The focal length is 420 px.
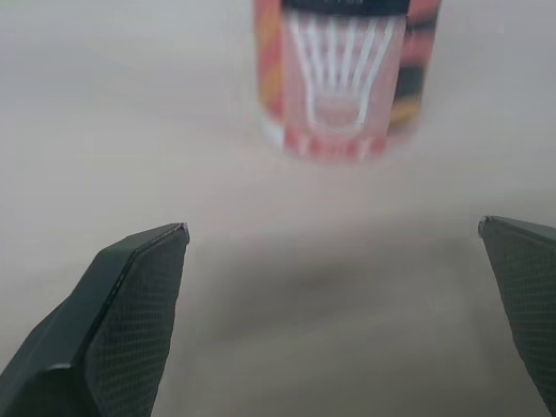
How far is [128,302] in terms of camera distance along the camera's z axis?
0.227 ft

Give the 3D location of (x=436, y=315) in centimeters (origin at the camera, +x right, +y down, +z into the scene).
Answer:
(3.9, 2.6, 10.0)

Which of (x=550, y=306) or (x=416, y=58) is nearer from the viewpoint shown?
(x=550, y=306)

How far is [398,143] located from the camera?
0.157 metres

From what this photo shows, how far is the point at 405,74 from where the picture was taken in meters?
0.154

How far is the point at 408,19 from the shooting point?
13.8cm

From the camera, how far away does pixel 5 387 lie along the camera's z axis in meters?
0.056

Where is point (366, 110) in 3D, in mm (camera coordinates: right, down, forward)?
(34, -38, 162)

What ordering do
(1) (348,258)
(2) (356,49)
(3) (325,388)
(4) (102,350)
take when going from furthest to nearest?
(2) (356,49) > (1) (348,258) > (3) (325,388) > (4) (102,350)

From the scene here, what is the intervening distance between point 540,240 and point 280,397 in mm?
59

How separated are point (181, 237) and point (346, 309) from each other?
0.150 feet

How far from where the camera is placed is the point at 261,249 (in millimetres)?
121

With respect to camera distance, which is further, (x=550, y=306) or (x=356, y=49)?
(x=356, y=49)

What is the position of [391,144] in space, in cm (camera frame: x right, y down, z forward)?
(4.3, -2.4, 15.8)

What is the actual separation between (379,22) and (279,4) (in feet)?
0.114

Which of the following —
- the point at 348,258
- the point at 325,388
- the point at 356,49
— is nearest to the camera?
the point at 325,388

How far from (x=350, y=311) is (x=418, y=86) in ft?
0.327

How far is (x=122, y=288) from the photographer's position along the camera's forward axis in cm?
6.7

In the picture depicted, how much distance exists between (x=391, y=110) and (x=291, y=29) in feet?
0.162

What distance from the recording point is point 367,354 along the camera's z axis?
0.317 feet

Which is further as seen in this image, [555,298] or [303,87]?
[303,87]

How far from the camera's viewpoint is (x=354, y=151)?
6.11 inches
